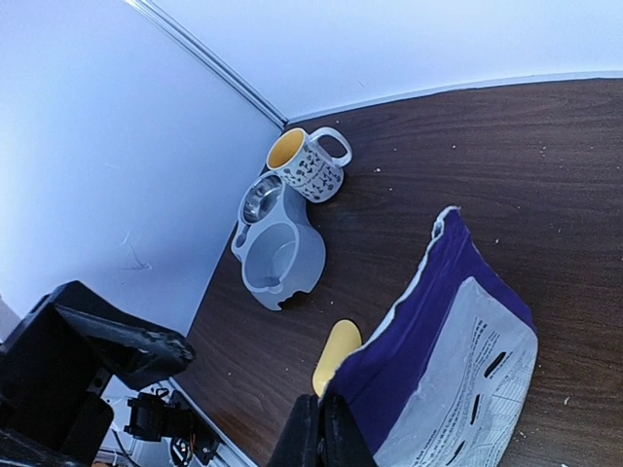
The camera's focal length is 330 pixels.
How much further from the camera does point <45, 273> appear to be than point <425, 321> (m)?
About 0.390 m.
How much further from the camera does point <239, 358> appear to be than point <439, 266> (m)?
About 0.427 m.
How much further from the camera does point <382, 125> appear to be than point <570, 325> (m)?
About 0.347 m.
